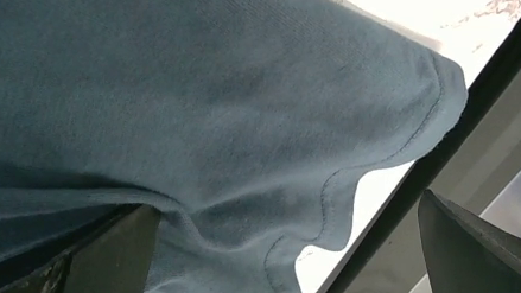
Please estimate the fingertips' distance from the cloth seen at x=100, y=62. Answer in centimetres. Roughly 7.2 centimetres
